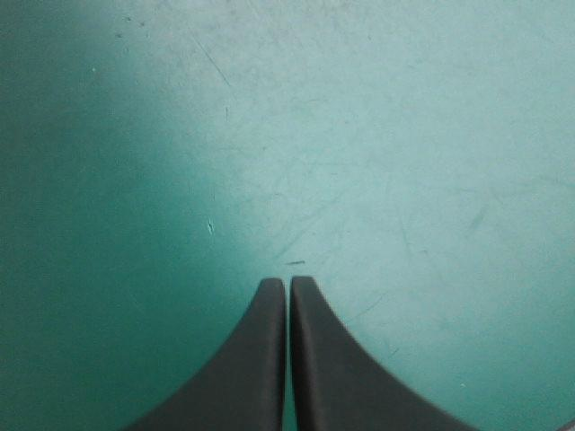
Depth to the point at (154,142), please. Answer in centimeters. Round it. Number only.
Answer:
25
From this vantage point, how far off is the point at (411,296), in centimeters? Round it. Number only.
Answer:
23
Need depth of the point at (516,352) from the camera. Answer in centimeters. Round it. Number only.
Answer:
22
